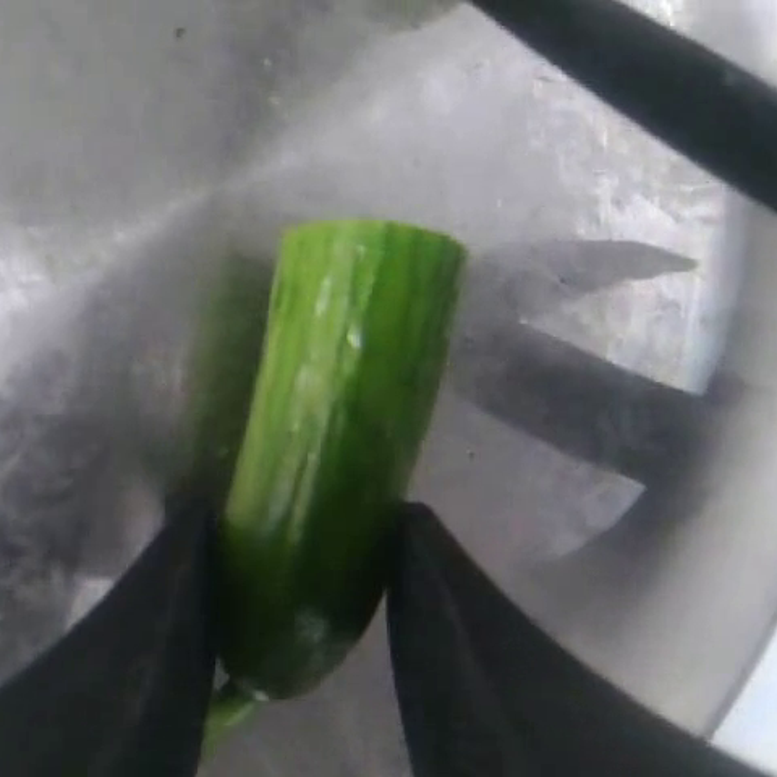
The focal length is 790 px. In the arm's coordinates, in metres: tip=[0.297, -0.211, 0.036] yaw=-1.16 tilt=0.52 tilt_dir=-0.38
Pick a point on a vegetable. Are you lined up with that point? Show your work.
Vegetable: at (335, 454)
Going straight down, the gripper lands at: (302, 565)
Offset right in the picture ≈ -0.005 m, after correcting for the viewing angle (in raw pixels, the point is right of the landing spot)
Offset up in the picture ≈ 0.019 m
Picture right, in the arm's axes = (cos(yaw), sin(yaw)) = (cos(-1.16), sin(-1.16)) = (0.399, -0.917)
Picture up, in the arm's axes = (-sin(yaw), cos(yaw)) = (0.917, 0.399)
Move = offset right × picture right + offset up × picture up = -0.005 × (0.399, -0.917) + 0.019 × (0.917, 0.399) = (0.015, 0.012) m
New position = tip + move = (0.297, -0.211) + (0.015, 0.012) = (0.312, -0.199) m
Distance to move = √(0.015² + 0.012²) = 0.019 m
Lined up (within 0.02 m)? 0.019 < 0.02, so yes
